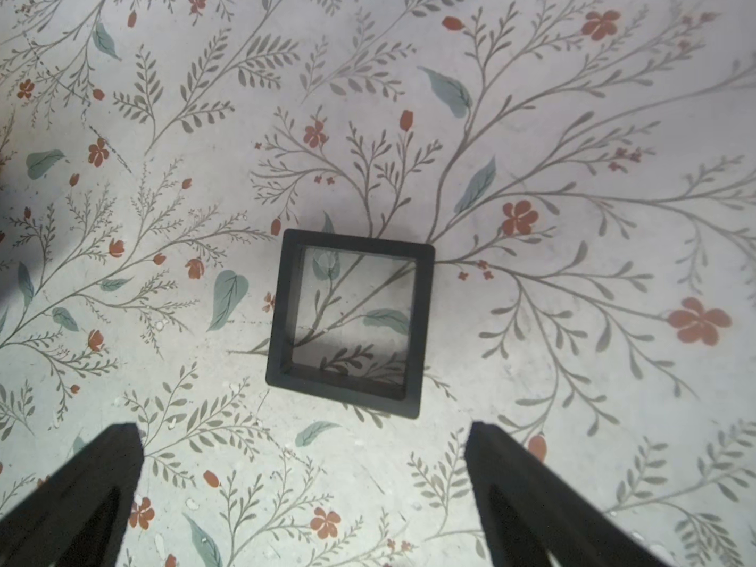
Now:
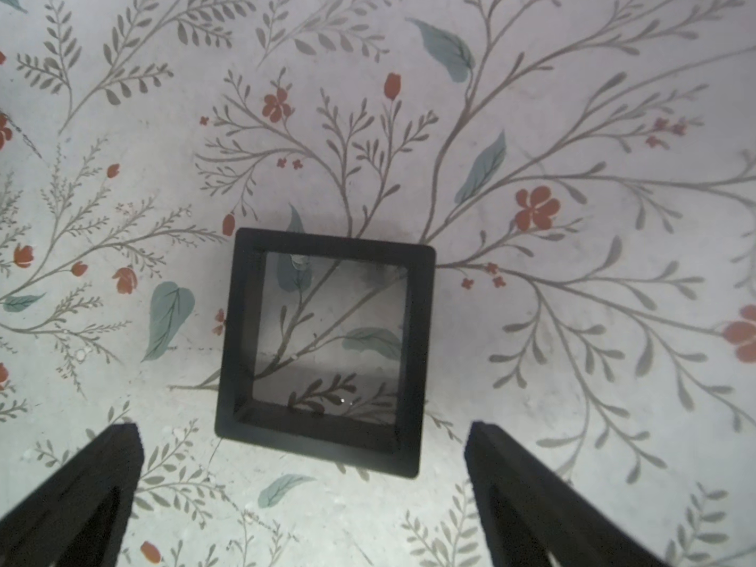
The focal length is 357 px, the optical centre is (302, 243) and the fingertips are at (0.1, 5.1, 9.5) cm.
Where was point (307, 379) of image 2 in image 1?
[335, 347]
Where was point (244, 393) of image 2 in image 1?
[286, 357]
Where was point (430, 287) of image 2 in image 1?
[431, 278]
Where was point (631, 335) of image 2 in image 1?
[593, 319]
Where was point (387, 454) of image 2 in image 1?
[395, 400]
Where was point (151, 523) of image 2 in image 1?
[211, 456]
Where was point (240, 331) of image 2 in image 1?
[285, 308]
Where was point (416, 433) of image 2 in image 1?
[418, 387]
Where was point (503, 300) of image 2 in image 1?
[490, 289]
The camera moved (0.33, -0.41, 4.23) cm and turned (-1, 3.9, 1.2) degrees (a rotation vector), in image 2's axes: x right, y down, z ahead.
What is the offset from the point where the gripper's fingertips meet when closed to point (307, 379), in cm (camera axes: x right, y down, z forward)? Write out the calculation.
Same point in image 1: (335, 347)
Lens distortion: small
Without the rotation = (335, 347) rotated by (1, -3.9, -1.2) degrees = (313, 339)
Parallax in y = 339 - 379 = -40 px
Pixels from centre = 339 - 243 = 96 px
Depth = (focal length * move down - pixels from centre * move ahead) / parallax = (357 * (-0.41) - 96 * 4.23) / (-40) = (-146.37 - 406.08) / (-40) = -552.45 / (-40) = 13.8 cm
Right of the camera: about 0.2 cm
Down from the camera: about 4.9 cm
From the fingertips = (right, down, depth) - fingertips = (0.2, 4.9, 13.8) - (0.1, 5.1, 9.5) = (0.1, -0.2, 4.3) cm
Between the fingers? no
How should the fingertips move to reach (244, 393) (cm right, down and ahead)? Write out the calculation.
Same point in image 1: (286, 357)
Lens distortion: small
Without the rotation = (286, 357) rotated by (1, -3.9, -1.2) degrees = (264, 351)
Parallax in y = 351 - 393 = -42 px
Pixels from centre = 351 - 243 = 108 px
Depth = (focal length * move down - pixels from centre * move ahead) / parallax = (357 * (-0.41) - 108 * 4.23) / (-42) = (-146.37 - 456.84) / (-42) = -603.21 / (-42) = 14.4 cm
Right of the camera: about -2.4 cm
Down from the camera: about 5.6 cm
From the fingertips = (right, down, depth) - fingertips = (-2.4, 5.6, 14.4) - (0.1, 5.1, 9.5) = (-2.5, 0.5, 4.9) cm
Between the fingers? no
